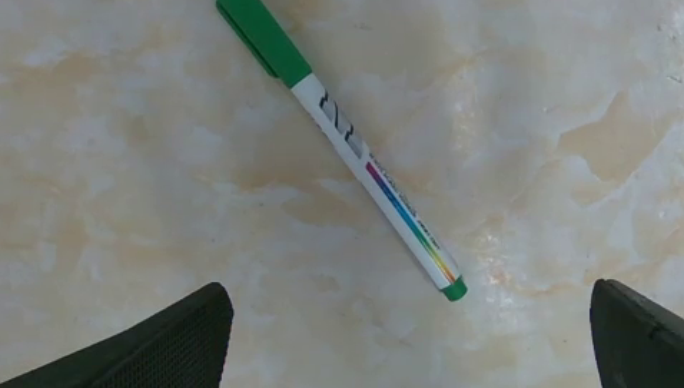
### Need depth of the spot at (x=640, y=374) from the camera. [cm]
10.9

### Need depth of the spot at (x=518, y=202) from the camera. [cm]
23.0

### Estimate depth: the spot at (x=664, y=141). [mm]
220

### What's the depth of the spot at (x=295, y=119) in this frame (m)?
0.232

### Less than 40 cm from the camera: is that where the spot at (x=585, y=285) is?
Yes

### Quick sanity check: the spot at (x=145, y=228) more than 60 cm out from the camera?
No

